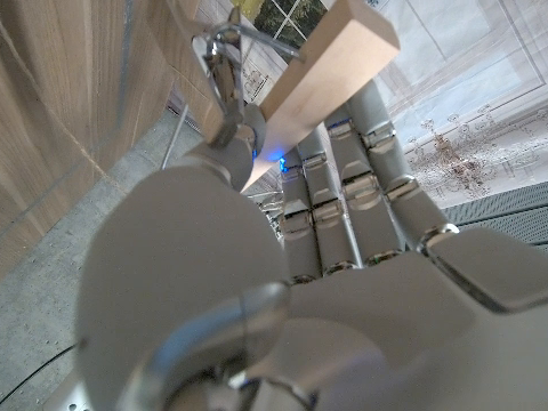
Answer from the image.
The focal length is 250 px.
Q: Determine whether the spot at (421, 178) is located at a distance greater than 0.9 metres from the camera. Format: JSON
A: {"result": false}
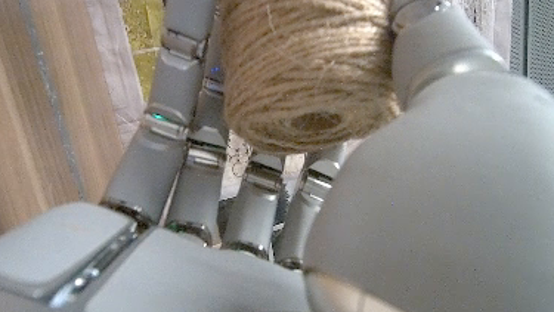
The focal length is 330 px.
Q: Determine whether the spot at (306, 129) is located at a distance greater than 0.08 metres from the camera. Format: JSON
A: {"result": true}
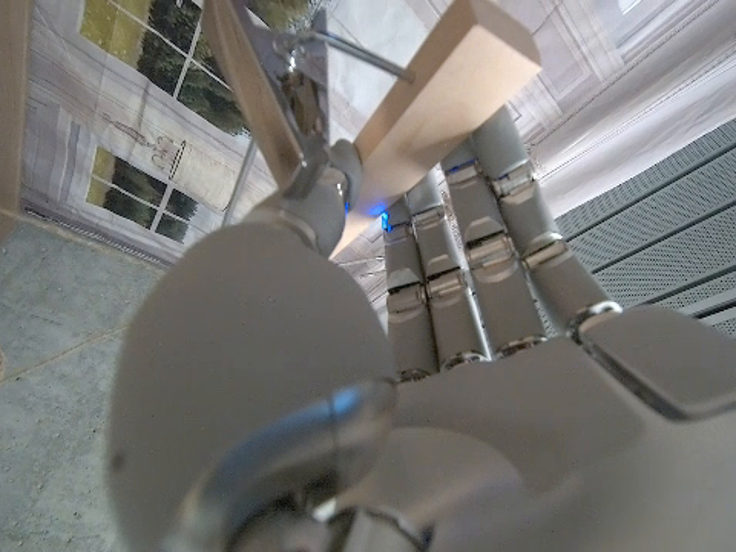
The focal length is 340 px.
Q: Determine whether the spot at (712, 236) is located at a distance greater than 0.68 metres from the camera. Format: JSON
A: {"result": true}
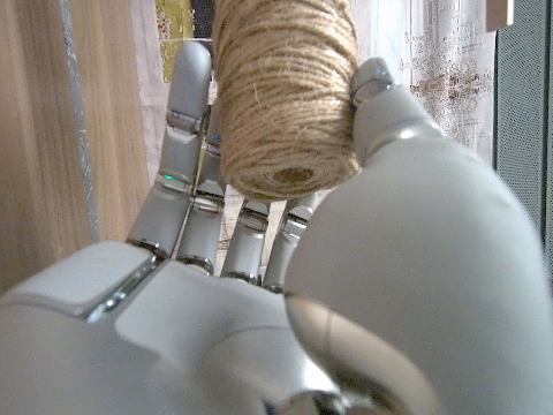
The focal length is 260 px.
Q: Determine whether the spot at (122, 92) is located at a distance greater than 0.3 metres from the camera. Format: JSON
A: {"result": true}
